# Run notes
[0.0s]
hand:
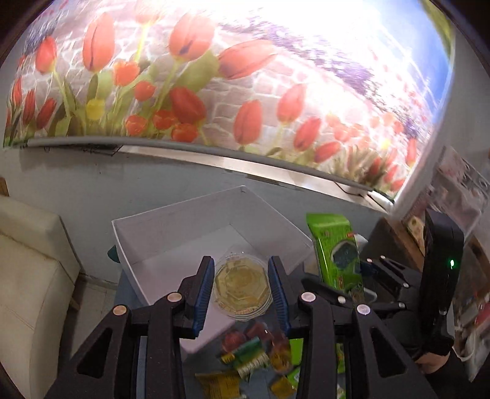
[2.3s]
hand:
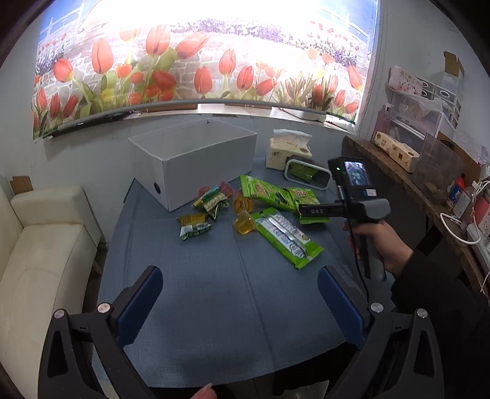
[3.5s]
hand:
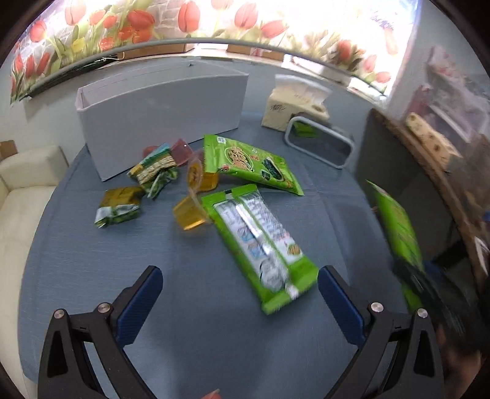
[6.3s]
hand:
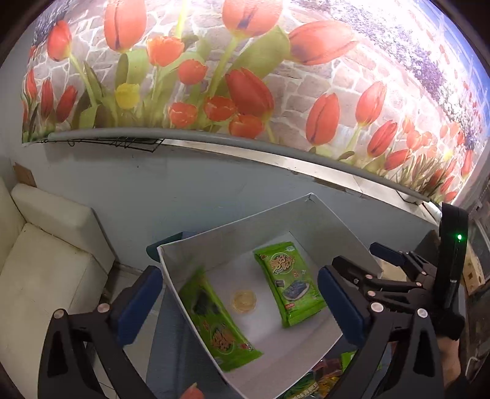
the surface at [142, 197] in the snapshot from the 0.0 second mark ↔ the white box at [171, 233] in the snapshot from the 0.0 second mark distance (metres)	0.191
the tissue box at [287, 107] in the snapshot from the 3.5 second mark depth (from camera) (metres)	0.339
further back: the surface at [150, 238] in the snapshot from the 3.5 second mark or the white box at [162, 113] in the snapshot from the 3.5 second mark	white box at [162, 113] in the snapshot from the 3.5 second mark
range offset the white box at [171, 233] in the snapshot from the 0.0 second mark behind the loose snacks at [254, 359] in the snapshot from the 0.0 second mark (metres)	0.123
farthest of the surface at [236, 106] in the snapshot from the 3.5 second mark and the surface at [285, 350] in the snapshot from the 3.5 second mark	surface at [236, 106] in the snapshot from the 3.5 second mark
